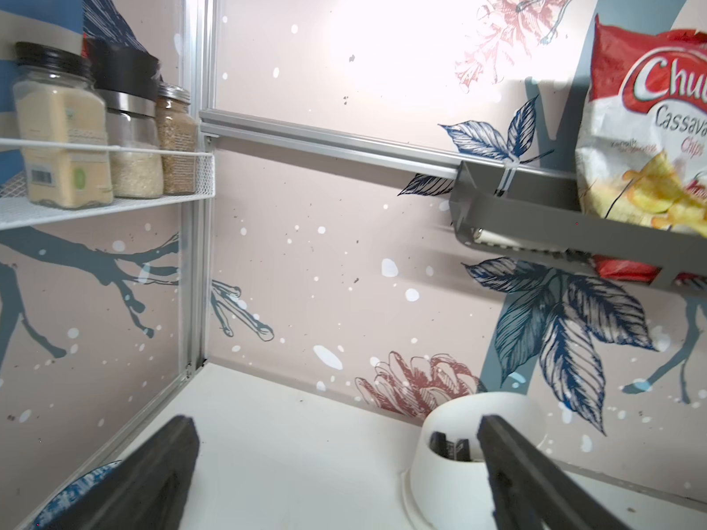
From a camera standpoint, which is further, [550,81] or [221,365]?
[221,365]

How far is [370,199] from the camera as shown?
49.9cm

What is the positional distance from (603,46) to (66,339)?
681 mm

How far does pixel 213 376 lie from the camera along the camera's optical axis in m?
0.54

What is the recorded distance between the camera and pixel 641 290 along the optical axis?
49.3 centimetres

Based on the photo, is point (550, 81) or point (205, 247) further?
point (205, 247)

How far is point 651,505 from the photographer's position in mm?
490

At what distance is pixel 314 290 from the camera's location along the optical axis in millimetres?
555

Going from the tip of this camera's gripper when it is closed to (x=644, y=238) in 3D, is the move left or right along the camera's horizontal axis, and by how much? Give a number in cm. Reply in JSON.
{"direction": "right", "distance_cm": 28.0}

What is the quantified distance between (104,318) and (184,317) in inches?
6.35

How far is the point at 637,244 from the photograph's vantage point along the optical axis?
299mm

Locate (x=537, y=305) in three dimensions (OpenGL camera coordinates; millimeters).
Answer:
(307, -64, -518)

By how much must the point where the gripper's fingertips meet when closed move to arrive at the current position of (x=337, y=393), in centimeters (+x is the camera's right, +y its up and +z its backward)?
(-2.9, -19.0, -49.7)

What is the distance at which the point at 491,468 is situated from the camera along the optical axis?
0.09m

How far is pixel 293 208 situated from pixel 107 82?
0.29m

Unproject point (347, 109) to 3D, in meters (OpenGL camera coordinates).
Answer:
(-0.010, 0.225, -0.455)

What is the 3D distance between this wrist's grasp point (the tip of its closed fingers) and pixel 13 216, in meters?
0.26

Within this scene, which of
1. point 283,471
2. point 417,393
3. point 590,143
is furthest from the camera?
point 417,393

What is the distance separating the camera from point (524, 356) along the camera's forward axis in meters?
0.54

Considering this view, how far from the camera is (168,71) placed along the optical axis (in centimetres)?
40.6

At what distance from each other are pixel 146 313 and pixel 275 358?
243 millimetres

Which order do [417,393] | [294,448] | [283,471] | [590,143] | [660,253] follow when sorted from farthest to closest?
1. [417,393]
2. [294,448]
3. [283,471]
4. [590,143]
5. [660,253]

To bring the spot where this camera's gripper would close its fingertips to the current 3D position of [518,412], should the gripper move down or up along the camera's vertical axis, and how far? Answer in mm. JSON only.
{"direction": "down", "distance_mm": 120}

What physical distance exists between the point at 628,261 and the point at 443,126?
0.905ft

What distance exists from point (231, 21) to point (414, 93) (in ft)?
0.97

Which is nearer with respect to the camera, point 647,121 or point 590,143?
point 647,121

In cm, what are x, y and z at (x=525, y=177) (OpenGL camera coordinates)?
(22.5, 10.8, -40.1)
